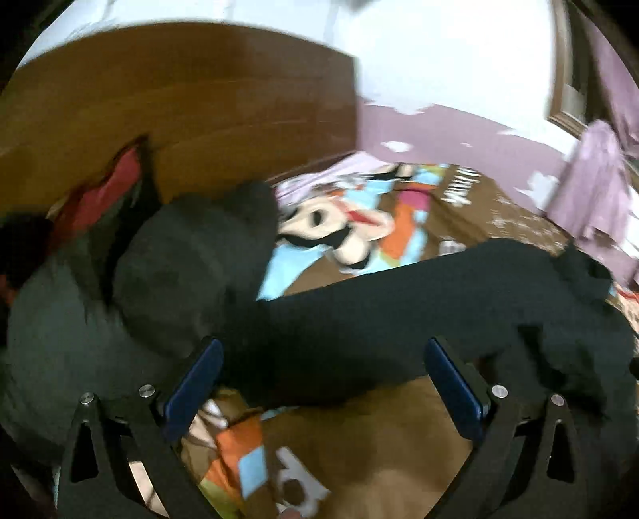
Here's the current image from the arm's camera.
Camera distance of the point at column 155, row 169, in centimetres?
35
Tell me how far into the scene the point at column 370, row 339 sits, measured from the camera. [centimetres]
28
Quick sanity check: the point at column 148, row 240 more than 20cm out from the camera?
yes
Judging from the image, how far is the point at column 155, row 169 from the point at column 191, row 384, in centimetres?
45
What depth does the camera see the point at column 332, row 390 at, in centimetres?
24
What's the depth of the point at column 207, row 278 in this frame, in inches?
11
